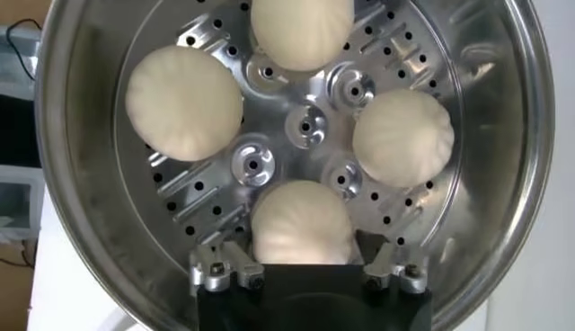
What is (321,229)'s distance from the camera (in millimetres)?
226

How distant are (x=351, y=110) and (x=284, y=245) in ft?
0.383

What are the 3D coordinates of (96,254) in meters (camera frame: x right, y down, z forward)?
(-0.095, 0.042, 0.145)

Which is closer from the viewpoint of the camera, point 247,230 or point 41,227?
point 247,230

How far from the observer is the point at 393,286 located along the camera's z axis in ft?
0.494

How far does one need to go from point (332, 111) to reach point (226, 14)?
0.356ft

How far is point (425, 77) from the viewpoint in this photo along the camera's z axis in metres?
0.239

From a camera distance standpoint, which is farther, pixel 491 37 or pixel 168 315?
pixel 491 37

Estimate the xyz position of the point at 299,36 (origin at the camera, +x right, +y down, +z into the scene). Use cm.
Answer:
(0.6, -8.8, 19.7)

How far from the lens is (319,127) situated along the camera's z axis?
233 mm

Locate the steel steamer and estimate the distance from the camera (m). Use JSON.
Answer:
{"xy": [86, 194], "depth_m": 0.155}

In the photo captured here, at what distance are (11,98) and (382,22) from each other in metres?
0.901

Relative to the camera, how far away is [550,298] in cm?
42.2

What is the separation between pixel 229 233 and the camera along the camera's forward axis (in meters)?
0.226

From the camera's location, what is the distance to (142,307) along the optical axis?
151 mm

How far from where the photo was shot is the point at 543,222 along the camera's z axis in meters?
0.426

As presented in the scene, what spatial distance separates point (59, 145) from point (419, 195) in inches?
9.53

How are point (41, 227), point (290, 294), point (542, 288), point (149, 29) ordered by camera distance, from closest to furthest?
1. point (290, 294)
2. point (149, 29)
3. point (41, 227)
4. point (542, 288)
